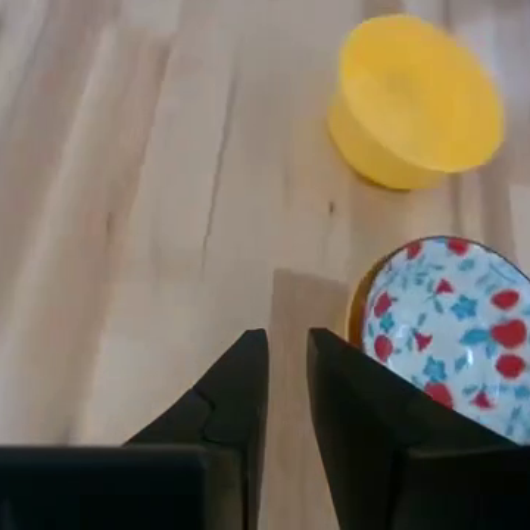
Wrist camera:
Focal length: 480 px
tool-frame planar TCP move to the yellow bowl at x=415, y=109: 4.4 in to the right, 1.9 in up
tool tip to the top floral bowl at x=461, y=331: 8.1 in
